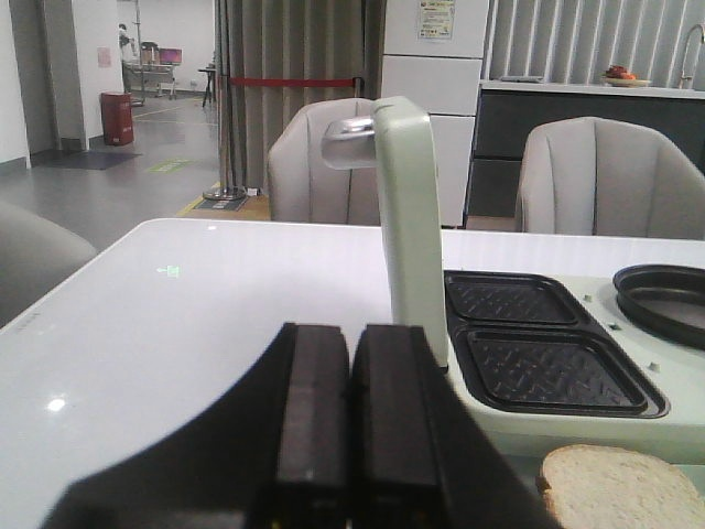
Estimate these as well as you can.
Input: Distance of the point at x=72, y=445 from the lens?
Output: Along the camera's viewing axis, the point at x=72, y=445 is 15.6in out.
Input: How far does the point at x=426, y=128 lie from the point of view of this shot?
Output: The z-distance from the camera to the point at x=426, y=128 is 12.2in.
Input: In this picture, how far from the camera is the point at x=111, y=386?
Output: The distance from the camera to the point at x=111, y=386 is 18.5in.
Input: Range to the point at x=90, y=464?
Output: The image puts the point at x=90, y=464 at a depth of 15.0in.
Input: Length of the straight line joining the point at x=398, y=171 and the point at x=102, y=421?
Output: Taking depth into account, the point at x=398, y=171 and the point at x=102, y=421 are 12.1in apart.
Input: I want to know how far the point at x=398, y=171 is from the camera.
Output: Measured from the camera, the point at x=398, y=171 is 12.2in away.
